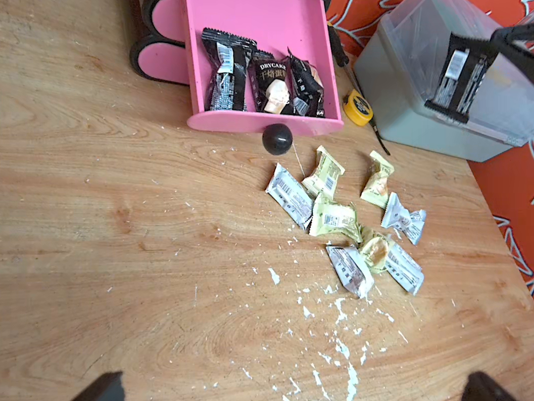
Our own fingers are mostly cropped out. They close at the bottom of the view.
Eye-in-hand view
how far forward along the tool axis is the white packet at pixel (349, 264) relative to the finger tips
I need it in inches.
11.2 inches
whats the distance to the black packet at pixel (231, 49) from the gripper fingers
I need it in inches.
11.6 inches
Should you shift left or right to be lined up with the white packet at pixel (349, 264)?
right
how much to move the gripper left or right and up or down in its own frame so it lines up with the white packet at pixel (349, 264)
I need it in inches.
3.0 inches right / 7.0 inches down
